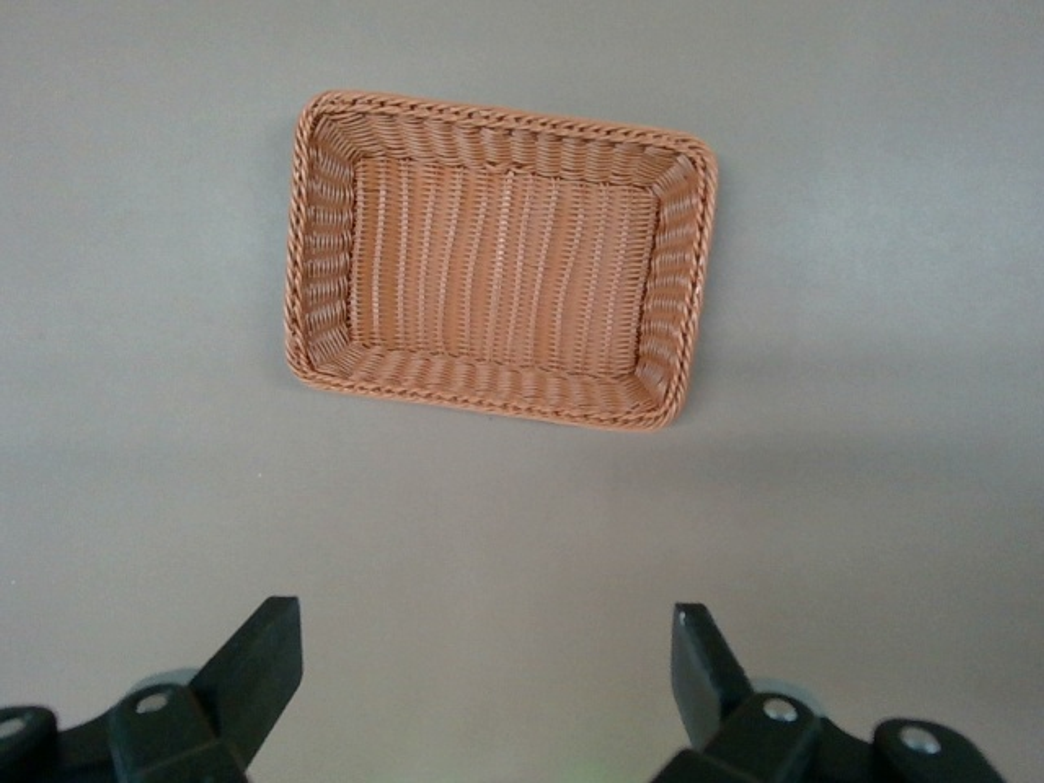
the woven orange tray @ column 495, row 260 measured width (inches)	9.6
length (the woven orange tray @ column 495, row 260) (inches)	13.5
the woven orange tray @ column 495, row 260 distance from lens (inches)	22.8
